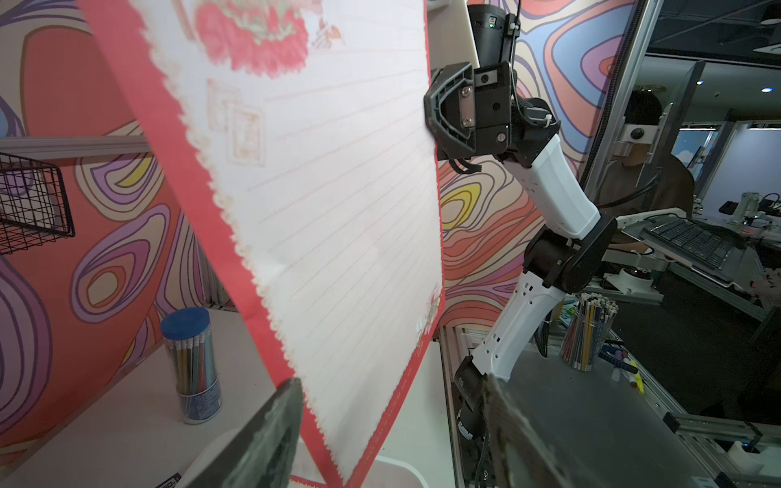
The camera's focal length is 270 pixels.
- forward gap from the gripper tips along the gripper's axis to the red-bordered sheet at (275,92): 2.4 centimetres
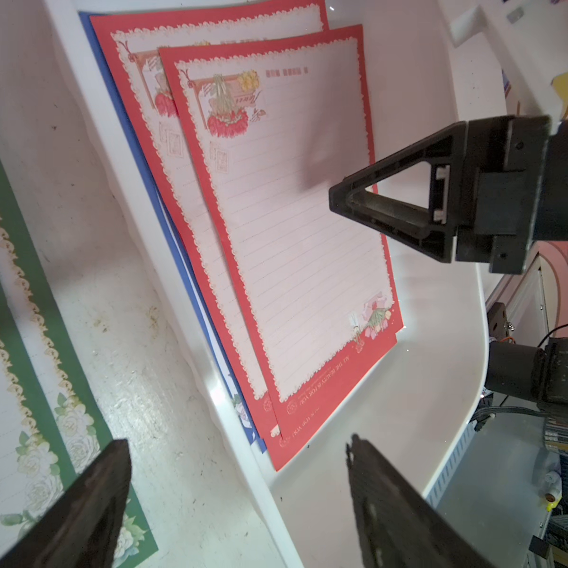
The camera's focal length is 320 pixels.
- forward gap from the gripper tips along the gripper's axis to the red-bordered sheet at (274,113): 18.6 centimetres
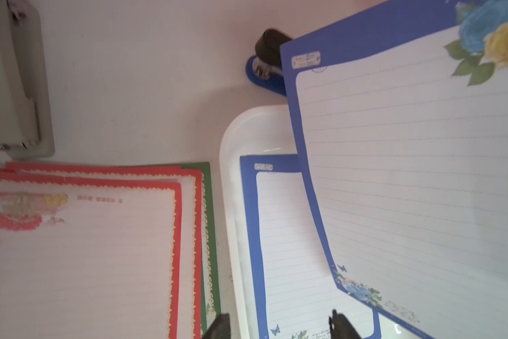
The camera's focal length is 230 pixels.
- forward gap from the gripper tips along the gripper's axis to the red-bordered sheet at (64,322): 7.7 centimetres
